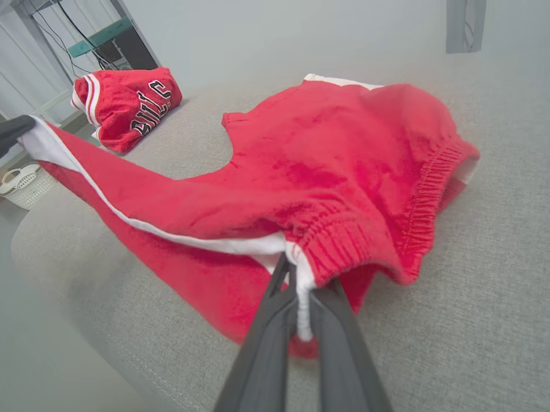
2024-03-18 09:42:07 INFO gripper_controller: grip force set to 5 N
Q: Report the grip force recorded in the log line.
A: 5 N
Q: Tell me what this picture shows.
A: A gripper pinches a red garment with white trim spread on a grey surface, while another red piece of clothing with dark lettering lies bunched up behind it.
Q: Point (100, 306) — depth?
A: Maybe 9.5 in.
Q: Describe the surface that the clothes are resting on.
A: It is a grey surface with a woven, fabric-like texture.
Q: For point (442, 27) and point (447, 134), which is farther from the camera?
A: Point (442, 27) is more distant.
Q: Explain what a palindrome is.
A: A palindrome is a word or phrase that reads the same forwards and backwards, such as "level".
Q: I'm trying to figure out if the garment at (335, 166) or point (408, 134) is closer to the camera. Which?
A: Point (408, 134), by the look of it.
Q: Is point (432, 292) out past 3 in from the camera? True or false?
A: true
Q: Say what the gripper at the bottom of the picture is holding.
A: the edge of a red and white garment
